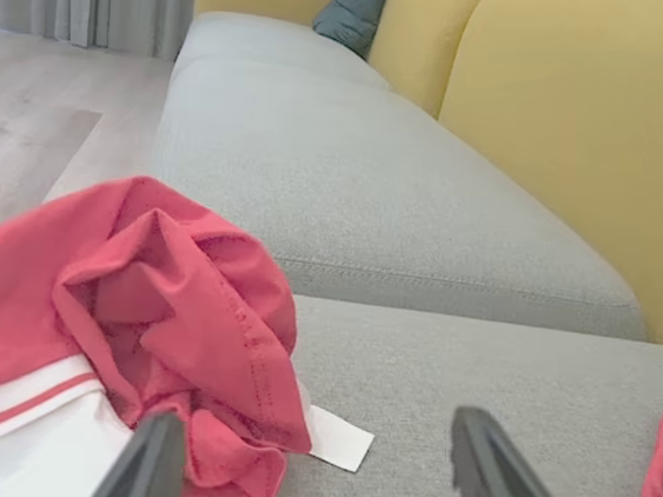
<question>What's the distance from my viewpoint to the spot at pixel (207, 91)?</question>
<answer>That's 117cm.</answer>
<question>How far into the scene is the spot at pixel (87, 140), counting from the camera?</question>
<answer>Close to 206cm.</answer>
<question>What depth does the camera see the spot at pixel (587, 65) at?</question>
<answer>I'd estimate 107cm.</answer>
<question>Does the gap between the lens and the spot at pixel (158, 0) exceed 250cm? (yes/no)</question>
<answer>yes</answer>
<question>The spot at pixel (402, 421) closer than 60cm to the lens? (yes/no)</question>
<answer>yes</answer>
